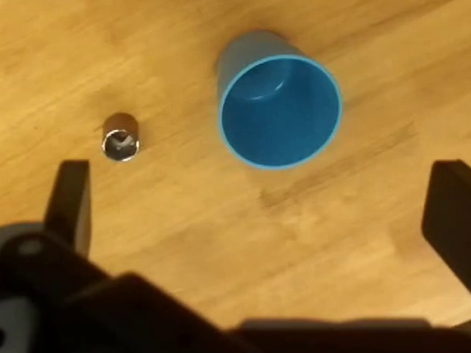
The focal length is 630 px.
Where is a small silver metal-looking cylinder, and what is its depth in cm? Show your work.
Pixel: (120, 144)
Endpoints: (120, 113), (120, 161)
Apparent size = 161 - 113 = 48 px
Actual size ≈ 3.6 cm
Depth = focal length * actual size / apparent size = 630 * 3.6 / 48 = 47.2 cm
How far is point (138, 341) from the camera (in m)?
0.083
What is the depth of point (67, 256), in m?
0.111
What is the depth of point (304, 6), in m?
0.447
